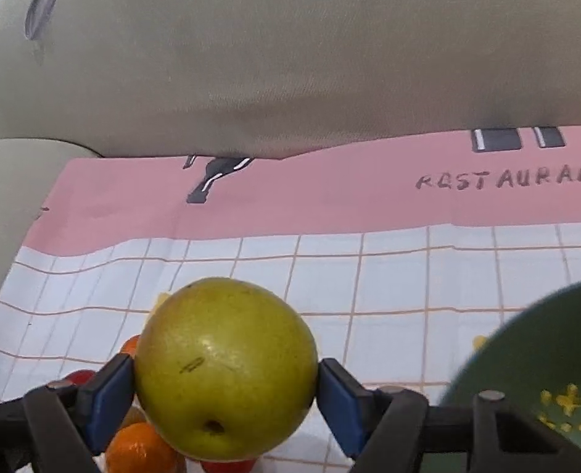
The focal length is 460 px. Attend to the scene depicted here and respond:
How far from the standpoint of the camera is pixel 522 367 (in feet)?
0.592

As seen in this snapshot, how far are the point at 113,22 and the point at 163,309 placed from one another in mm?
425

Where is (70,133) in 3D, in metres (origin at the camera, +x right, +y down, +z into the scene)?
(-0.281, -0.138, 0.539)

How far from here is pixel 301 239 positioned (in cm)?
34.9

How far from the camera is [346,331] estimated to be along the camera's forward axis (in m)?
0.284

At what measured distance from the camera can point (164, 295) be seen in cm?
35.0

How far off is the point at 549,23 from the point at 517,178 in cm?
14.2

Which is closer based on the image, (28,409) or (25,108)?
(28,409)

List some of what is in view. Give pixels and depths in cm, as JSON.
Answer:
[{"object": "cloth", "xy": [419, 261], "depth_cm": 30.2}, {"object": "big yellow-green pear", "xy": [226, 375], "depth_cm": 11.7}]

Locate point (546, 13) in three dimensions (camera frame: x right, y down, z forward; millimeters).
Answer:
(221, -186, 312)

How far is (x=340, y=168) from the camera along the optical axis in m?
0.393

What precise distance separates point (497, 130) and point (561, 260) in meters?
0.147

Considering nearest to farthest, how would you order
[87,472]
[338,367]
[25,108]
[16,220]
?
[87,472]
[338,367]
[16,220]
[25,108]

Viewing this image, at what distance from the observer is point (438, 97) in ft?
1.254

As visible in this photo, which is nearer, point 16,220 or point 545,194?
point 545,194

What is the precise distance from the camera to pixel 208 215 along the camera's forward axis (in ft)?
1.287

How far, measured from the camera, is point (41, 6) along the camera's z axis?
0.454 meters

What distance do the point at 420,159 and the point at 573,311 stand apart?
0.220m
